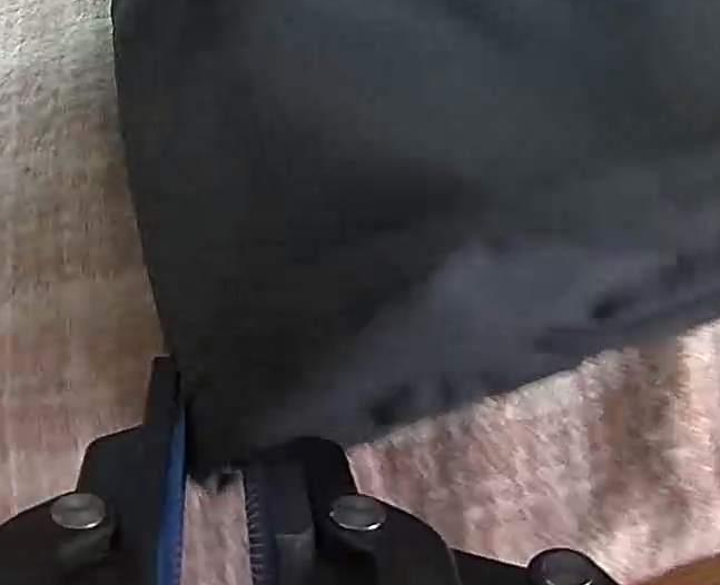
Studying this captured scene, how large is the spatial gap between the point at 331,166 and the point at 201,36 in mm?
49

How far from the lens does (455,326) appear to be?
12.1 cm

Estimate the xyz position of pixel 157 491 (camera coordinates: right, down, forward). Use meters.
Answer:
(-0.027, 0.028, 0.089)

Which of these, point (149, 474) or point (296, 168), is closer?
point (149, 474)

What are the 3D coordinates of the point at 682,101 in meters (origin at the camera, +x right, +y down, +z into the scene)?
(0.063, -0.033, 0.118)

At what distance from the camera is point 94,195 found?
15.6 cm

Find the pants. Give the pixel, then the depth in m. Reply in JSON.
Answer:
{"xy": [531, 8], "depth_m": 0.128}

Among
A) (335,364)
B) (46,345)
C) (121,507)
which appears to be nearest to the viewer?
(121,507)

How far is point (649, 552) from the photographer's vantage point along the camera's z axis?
0.128 metres

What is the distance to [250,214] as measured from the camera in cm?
13.0

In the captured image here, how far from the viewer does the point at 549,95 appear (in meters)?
0.123

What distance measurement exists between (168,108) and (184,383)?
0.204 feet

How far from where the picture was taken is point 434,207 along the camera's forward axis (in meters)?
0.119

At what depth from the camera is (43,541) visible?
0.072 metres

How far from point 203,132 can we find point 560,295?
7.9cm

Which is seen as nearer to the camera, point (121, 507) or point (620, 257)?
point (121, 507)

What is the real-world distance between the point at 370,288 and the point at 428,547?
5.1 centimetres

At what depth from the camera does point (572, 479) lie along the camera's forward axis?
0.134 metres
